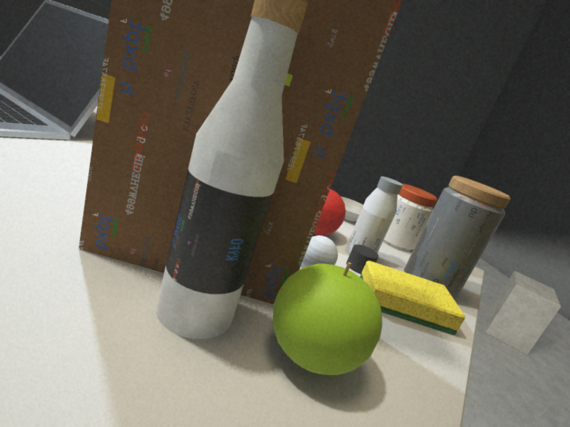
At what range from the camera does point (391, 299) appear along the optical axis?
0.366m

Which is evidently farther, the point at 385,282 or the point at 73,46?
the point at 73,46

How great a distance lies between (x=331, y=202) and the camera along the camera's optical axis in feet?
1.583

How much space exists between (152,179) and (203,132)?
92 millimetres

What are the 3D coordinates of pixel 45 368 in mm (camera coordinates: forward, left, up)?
(199, 135, -88)

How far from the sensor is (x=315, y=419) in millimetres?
224

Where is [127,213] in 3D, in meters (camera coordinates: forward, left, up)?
(0.297, 0.133, 0.000)

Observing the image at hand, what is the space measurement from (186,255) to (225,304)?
1.89 inches

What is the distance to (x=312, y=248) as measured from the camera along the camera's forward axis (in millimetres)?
388

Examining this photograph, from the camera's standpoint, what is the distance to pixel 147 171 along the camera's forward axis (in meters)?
0.284

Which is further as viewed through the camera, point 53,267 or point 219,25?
point 53,267

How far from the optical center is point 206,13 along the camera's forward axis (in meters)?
0.245

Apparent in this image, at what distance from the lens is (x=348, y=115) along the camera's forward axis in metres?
0.266

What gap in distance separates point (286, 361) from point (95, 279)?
0.163 m

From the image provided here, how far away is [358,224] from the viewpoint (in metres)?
0.478

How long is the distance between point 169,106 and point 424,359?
1.004 feet

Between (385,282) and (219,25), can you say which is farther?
(385,282)
